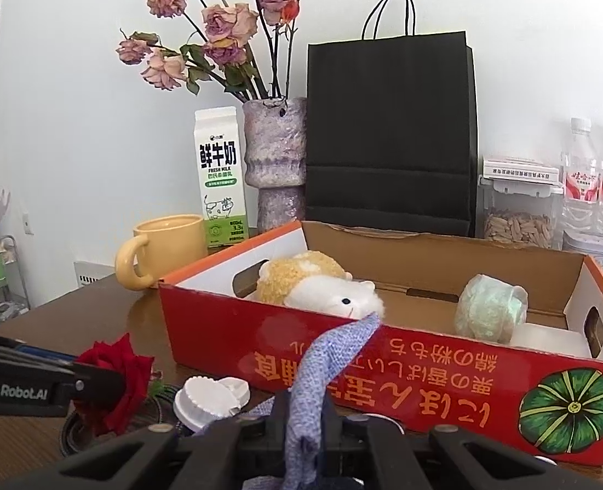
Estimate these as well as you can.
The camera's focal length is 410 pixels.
Question: nearer the camera? the spot at pixel (440,362) or the spot at pixel (103,30)
Answer in JSON.
Answer: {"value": "spot at pixel (440,362)"}

Question: how much farther is the spot at pixel (483,4) compared to the spot at pixel (382,233)
Answer in cm. Answer in JSON.
Answer: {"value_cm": 9.4}

Question: Estimate depth: the spot at pixel (197,483). Answer in cm. Answer in JSON.
Answer: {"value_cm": 6.0}

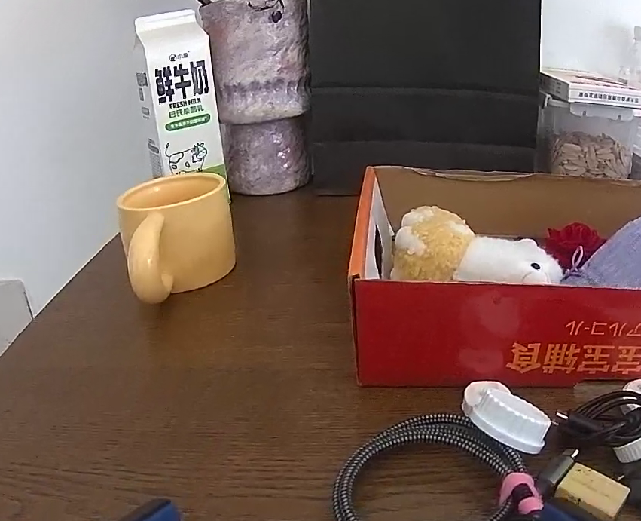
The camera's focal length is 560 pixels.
Question: nearer the camera? the spot at pixel (320,496) or the spot at pixel (418,268)
Answer in JSON.
Answer: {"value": "spot at pixel (320,496)"}

Question: how much farther is the spot at pixel (158,381) compared to the spot at pixel (82,451)
Answer in cm. Answer in JSON.
Answer: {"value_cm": 5.8}

Question: Estimate depth: the spot at pixel (107,182). Answer in cm. Answer in JSON.
Answer: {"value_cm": 81.6}

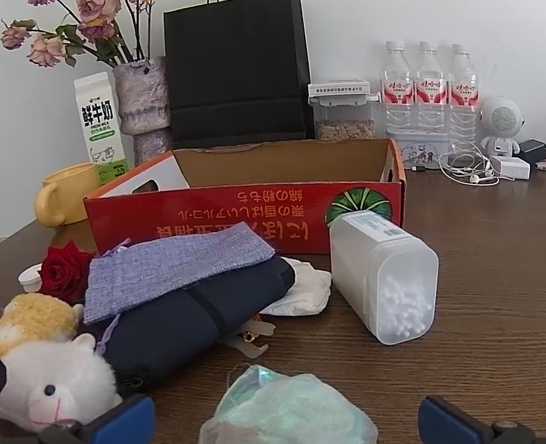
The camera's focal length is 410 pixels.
Question: nearer the camera? the spot at pixel (424,228) or the spot at pixel (496,19)
Answer in JSON.
Answer: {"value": "spot at pixel (424,228)"}

Question: how much farther is the spot at pixel (344,141) compared to the spot at pixel (330,429)
Answer in cm. Answer in JSON.
Answer: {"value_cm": 42.5}

Question: Estimate depth: the spot at pixel (170,100). Answer in cm. Answer in JSON.
Answer: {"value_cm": 75.2}

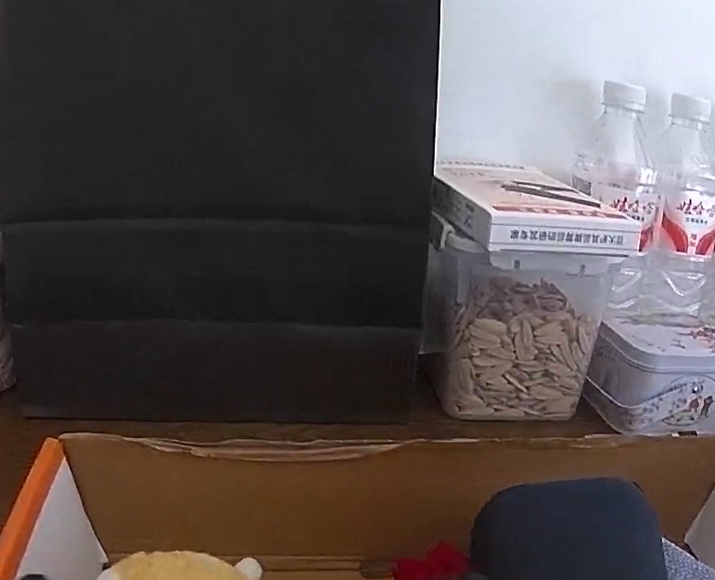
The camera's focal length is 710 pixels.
Question: nearer the camera? the spot at pixel (87,156) or the spot at pixel (134,525)
Answer in JSON.
Answer: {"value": "spot at pixel (134,525)"}

Question: how much farther is the spot at pixel (599,336) compared to the spot at pixel (34,382)
Answer in cm. Answer in JSON.
Answer: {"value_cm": 6.6}

Question: Estimate depth: the spot at pixel (82,94). Answer in cm. Answer in JSON.
Answer: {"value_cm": 37.2}

